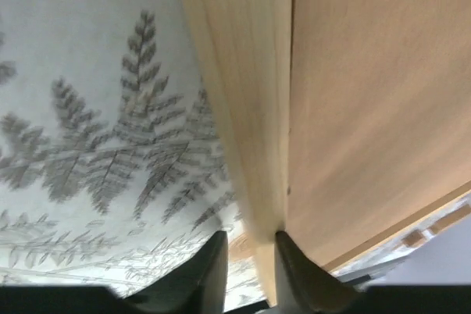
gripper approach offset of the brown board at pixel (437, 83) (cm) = 3.6
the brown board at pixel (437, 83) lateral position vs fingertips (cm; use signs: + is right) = 7.4
